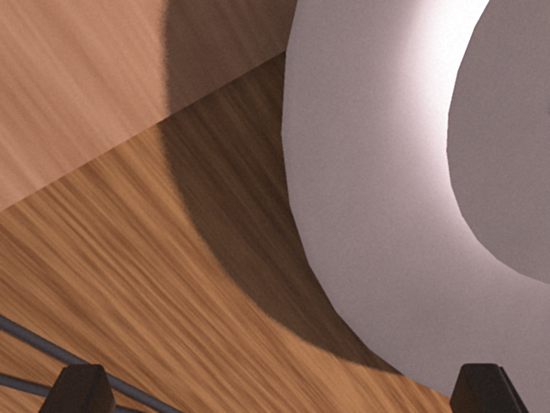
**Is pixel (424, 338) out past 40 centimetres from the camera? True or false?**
False

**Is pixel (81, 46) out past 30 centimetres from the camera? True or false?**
False

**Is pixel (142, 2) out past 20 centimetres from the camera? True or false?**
False

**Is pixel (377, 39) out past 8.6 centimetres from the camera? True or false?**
True

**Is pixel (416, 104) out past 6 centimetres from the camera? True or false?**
True

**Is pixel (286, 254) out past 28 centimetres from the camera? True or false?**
False

